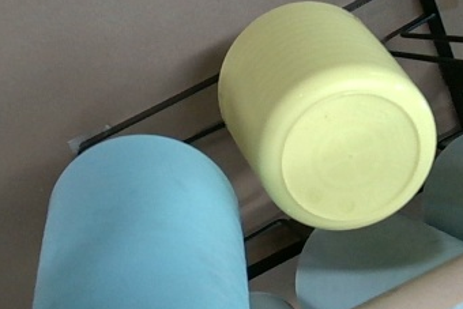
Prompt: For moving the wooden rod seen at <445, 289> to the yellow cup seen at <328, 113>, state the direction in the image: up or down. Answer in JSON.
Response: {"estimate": "up"}

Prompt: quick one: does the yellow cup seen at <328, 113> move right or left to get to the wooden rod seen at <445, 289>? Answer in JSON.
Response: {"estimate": "right"}

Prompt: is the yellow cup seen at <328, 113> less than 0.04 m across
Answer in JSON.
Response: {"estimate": false}

